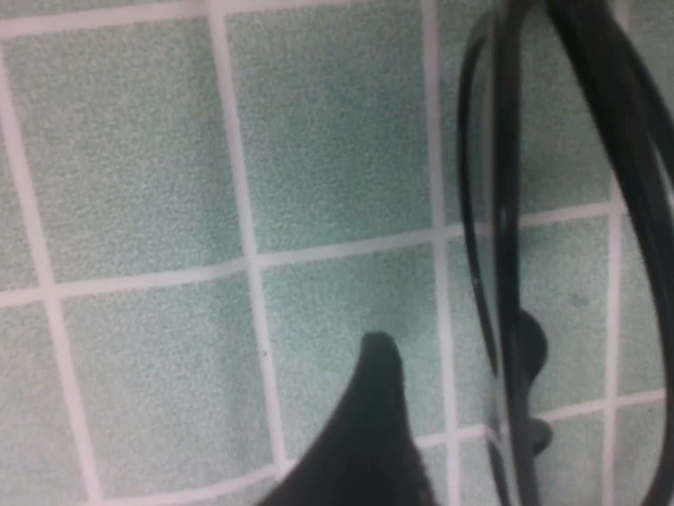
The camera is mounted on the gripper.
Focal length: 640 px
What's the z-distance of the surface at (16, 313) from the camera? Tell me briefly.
126 mm, roughly.
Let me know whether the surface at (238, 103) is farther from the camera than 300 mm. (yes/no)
No
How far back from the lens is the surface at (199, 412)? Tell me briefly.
It's 138 mm away.
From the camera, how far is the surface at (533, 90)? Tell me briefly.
It's roughly 134 mm from the lens.
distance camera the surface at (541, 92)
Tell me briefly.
Estimated at 134 mm.
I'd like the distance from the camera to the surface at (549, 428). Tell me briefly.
Maybe 155 mm.
